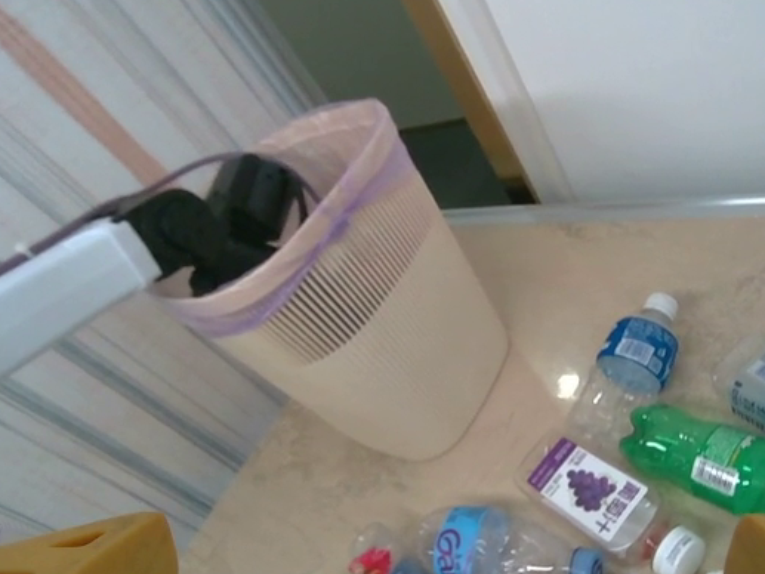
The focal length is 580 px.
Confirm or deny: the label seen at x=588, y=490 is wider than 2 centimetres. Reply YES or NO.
YES
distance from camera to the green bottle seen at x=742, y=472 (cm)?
The distance from the camera to the green bottle seen at x=742, y=472 is 40.3 centimetres.
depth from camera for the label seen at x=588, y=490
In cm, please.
Measured from the camera, the label seen at x=588, y=490 is 47.2 centimetres away.
